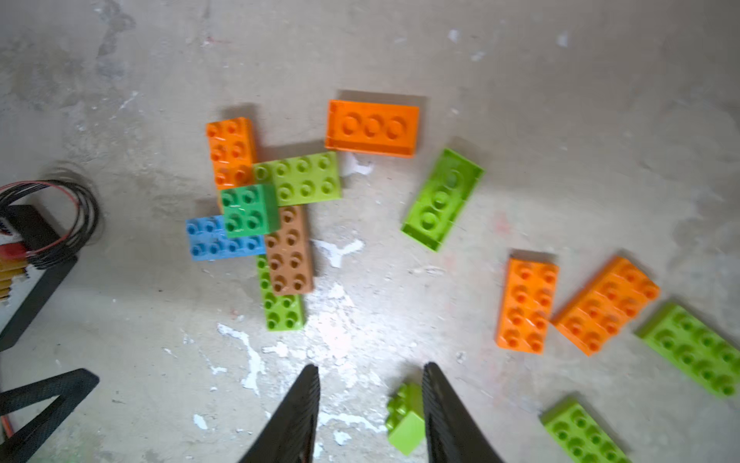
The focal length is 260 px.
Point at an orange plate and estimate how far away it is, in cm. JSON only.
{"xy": [366, 127], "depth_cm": 18.6}
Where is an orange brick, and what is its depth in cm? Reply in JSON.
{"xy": [620, 291], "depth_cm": 18.0}
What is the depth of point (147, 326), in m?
0.248
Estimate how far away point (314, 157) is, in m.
0.187
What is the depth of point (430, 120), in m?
0.192
